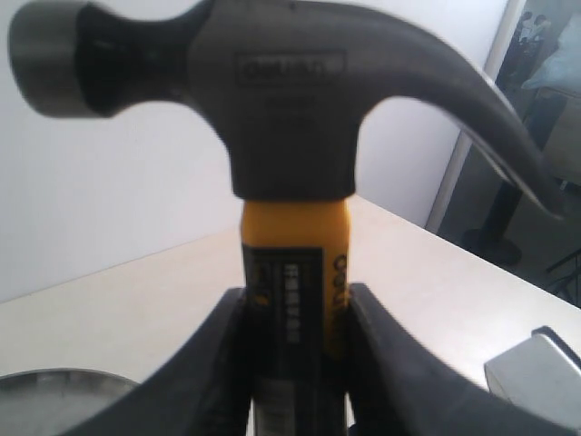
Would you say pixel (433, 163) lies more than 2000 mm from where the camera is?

nope

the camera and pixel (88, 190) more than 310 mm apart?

yep

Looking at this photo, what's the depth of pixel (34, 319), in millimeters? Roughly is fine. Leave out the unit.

494

